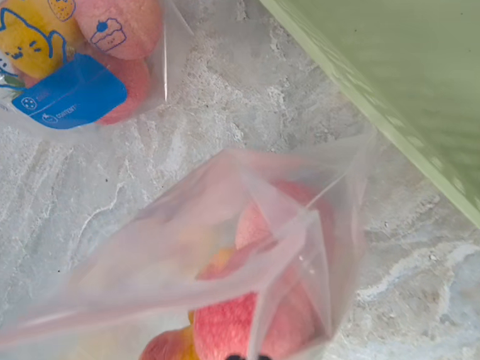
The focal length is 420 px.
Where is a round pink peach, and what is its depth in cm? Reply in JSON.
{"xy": [117, 14], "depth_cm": 28.7}
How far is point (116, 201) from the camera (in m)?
0.380
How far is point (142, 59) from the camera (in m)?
0.317
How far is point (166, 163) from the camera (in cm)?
36.2
